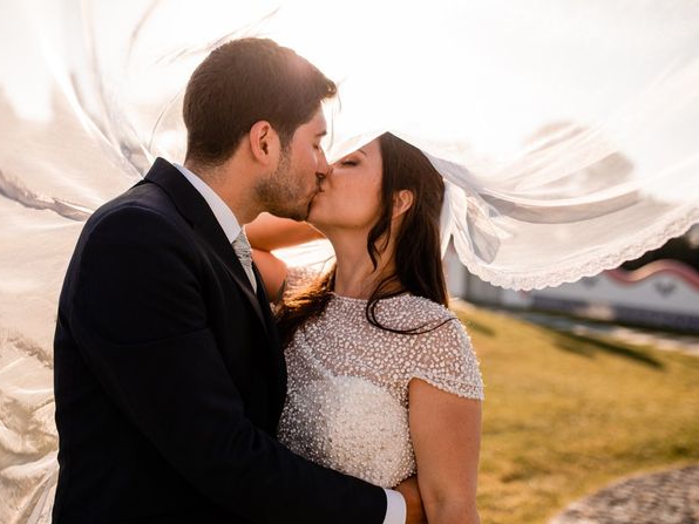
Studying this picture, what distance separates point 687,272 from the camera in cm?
2016

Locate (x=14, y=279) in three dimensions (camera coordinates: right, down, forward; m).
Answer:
(-1.23, 0.06, 2.78)

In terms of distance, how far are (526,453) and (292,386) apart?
6302 mm

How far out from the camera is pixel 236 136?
2.35 meters

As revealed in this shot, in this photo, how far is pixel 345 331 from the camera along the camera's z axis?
289cm

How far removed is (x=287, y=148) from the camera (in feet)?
8.07

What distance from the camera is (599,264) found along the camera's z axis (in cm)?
279

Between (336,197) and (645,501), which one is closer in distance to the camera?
(336,197)

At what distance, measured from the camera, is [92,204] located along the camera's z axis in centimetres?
278

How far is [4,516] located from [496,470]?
5.84 metres

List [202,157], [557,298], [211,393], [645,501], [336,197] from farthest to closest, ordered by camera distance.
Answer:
1. [557,298]
2. [645,501]
3. [336,197]
4. [202,157]
5. [211,393]

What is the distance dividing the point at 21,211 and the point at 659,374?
1270cm

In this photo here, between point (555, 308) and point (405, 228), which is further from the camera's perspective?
point (555, 308)

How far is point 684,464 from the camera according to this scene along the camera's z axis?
8.29 meters

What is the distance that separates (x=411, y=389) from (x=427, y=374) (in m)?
0.09

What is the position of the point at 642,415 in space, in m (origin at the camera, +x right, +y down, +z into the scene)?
(3.99, 2.10, 10.42)

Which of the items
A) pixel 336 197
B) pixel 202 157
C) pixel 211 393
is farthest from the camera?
pixel 336 197

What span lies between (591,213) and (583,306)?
20.5 meters

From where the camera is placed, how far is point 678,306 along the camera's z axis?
20.1m

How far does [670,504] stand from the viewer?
709cm

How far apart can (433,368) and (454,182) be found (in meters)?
0.76

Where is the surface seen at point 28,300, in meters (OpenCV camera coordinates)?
(-1.19, 0.14, 2.81)
